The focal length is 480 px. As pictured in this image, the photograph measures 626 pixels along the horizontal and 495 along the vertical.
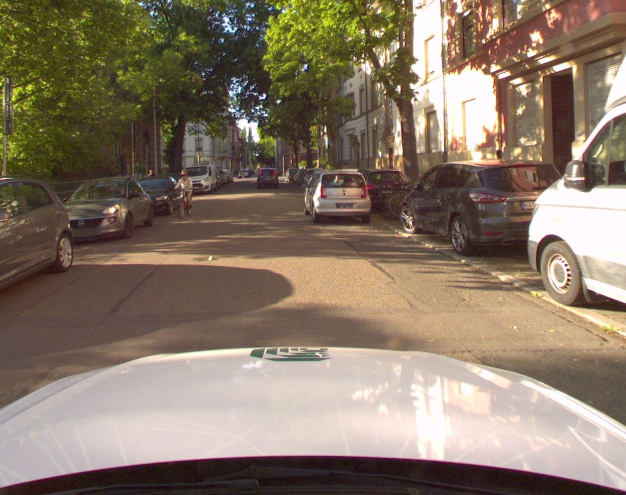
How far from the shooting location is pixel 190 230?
12245 millimetres

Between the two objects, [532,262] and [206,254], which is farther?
[206,254]

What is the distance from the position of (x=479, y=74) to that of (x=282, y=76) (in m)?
17.7

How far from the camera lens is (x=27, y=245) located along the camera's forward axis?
20.5 feet

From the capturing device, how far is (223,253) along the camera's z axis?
8789 mm

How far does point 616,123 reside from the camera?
4.59 m

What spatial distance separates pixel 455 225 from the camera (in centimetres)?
876

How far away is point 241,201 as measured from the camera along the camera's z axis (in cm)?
2157

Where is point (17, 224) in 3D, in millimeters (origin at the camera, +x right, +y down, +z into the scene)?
(-3922, -293, 6081)

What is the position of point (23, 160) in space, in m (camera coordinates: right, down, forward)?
(-9.95, -2.91, 15.41)

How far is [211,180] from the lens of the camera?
30.9 metres

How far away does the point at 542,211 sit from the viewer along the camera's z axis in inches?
230

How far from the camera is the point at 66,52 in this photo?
8.47 metres

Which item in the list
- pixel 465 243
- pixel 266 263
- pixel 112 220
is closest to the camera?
pixel 266 263

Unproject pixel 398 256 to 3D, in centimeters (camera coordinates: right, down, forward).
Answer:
(144, 12, 848)

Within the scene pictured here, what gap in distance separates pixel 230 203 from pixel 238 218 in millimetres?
6543

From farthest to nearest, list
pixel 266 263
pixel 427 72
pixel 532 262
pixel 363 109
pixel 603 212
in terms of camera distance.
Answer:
pixel 363 109 → pixel 427 72 → pixel 266 263 → pixel 532 262 → pixel 603 212

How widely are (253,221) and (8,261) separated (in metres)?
8.30

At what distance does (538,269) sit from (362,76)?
28.5 meters

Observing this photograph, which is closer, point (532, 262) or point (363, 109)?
point (532, 262)

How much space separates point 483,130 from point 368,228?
6.18m

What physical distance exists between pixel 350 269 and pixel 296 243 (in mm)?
2686

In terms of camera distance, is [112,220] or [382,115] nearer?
[112,220]
